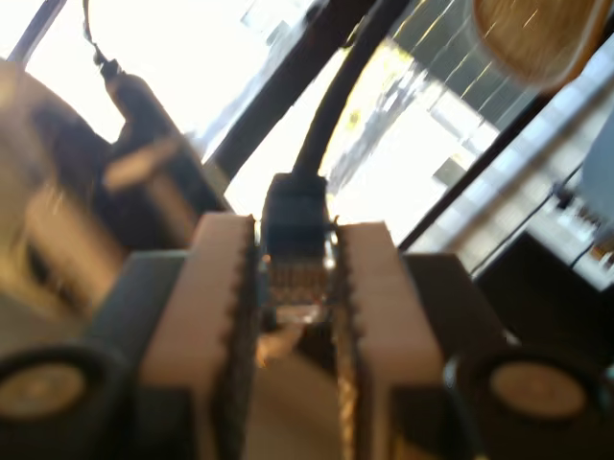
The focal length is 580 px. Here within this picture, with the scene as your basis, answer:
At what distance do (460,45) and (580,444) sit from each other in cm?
322.6

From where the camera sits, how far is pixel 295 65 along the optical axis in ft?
7.381

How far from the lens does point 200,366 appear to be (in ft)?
0.243

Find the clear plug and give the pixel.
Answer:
(297, 283)

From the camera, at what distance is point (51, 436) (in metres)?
0.062

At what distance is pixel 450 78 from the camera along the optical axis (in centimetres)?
305.2

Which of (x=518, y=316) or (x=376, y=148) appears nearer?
(x=518, y=316)

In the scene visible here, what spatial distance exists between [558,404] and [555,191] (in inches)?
101.50

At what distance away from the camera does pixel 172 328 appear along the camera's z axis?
81 mm

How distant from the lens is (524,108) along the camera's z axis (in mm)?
2458

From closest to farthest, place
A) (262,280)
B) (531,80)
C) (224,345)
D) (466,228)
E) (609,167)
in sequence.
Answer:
1. (224,345)
2. (262,280)
3. (609,167)
4. (531,80)
5. (466,228)

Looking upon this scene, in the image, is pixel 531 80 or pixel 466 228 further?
pixel 466 228

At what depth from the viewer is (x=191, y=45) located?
2.440m

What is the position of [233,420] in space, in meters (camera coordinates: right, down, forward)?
(-0.008, 0.022, 0.069)

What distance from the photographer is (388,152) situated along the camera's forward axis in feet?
9.597

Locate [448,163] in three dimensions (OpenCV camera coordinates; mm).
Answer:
(691, -338, 2813)

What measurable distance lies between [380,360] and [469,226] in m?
2.680

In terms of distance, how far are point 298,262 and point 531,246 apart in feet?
7.733
